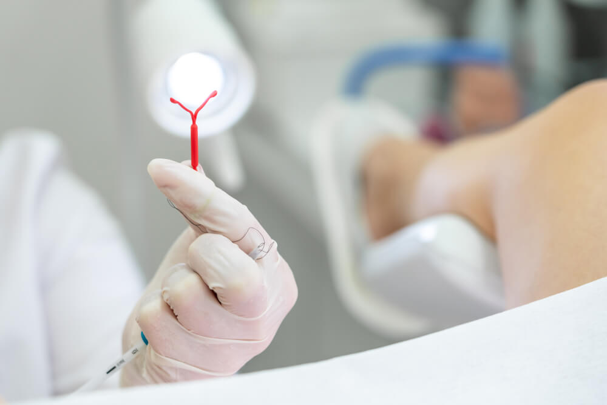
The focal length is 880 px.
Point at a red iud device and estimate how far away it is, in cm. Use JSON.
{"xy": [194, 127], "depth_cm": 45.5}
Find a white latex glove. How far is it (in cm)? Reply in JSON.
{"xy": [207, 286], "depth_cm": 44.0}
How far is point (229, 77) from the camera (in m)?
0.592
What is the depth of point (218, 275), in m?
0.426
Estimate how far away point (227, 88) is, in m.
0.587
